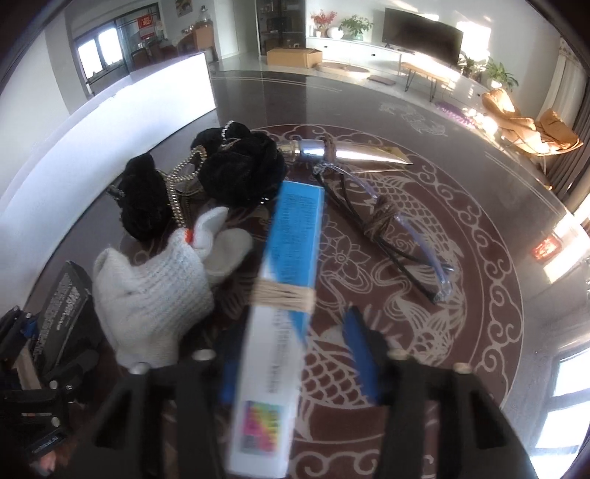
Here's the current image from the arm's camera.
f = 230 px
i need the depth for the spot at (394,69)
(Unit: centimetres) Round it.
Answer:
169 cm
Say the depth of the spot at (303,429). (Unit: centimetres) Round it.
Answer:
9 cm
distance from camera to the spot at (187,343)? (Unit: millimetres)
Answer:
119 mm
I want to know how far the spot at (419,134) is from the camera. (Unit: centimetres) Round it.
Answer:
24 cm
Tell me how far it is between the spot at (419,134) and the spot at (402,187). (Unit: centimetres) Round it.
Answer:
13 cm
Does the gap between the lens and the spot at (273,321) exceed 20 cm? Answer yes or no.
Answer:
no
